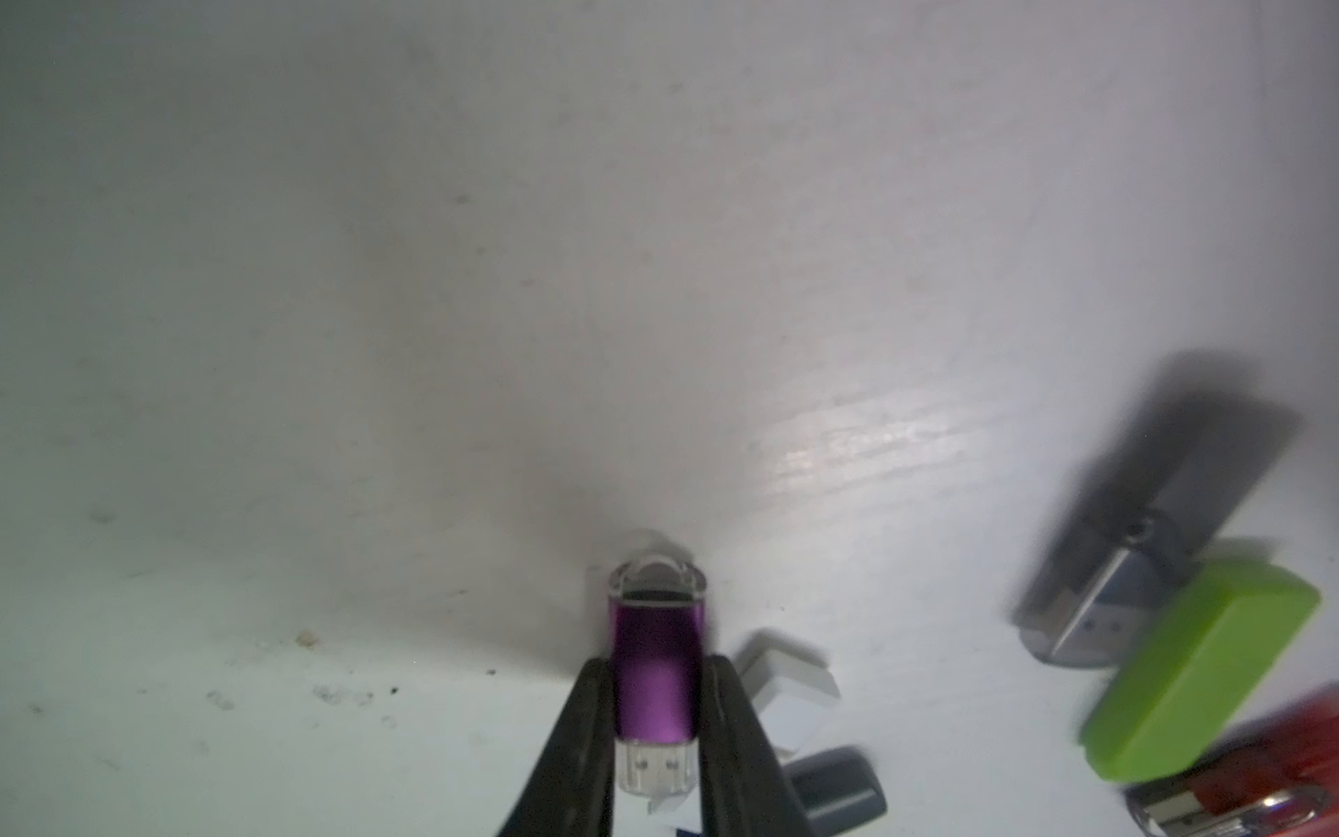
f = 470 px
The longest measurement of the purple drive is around five centimetres.
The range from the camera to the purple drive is eight centimetres.
